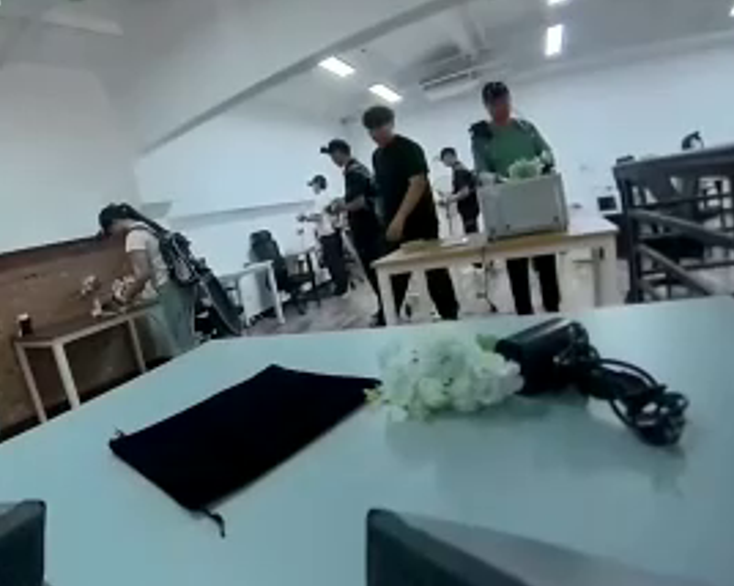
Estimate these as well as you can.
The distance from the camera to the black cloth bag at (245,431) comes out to 1.7 ft.
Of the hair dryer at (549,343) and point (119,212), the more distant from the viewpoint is point (119,212).
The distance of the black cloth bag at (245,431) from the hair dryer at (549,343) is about 1.3 ft.
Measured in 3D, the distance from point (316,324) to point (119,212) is 7.9 ft.
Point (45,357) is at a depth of 8.2 ft.
